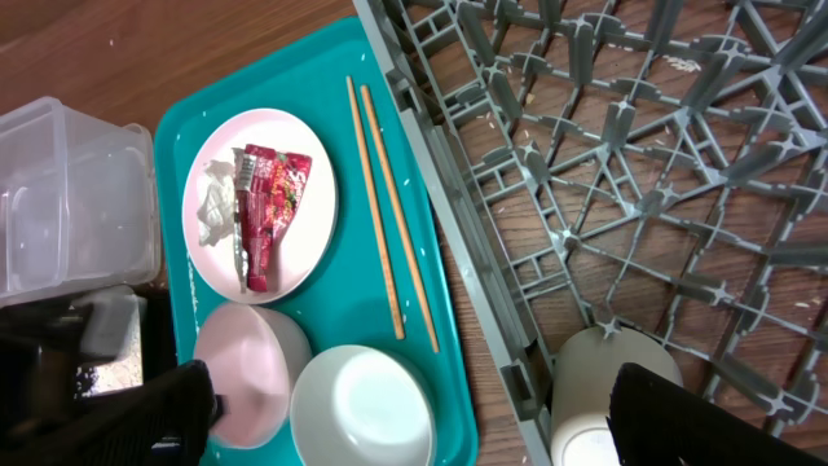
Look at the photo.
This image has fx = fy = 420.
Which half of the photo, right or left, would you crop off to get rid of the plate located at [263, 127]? Left
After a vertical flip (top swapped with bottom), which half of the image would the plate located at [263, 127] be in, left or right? Left
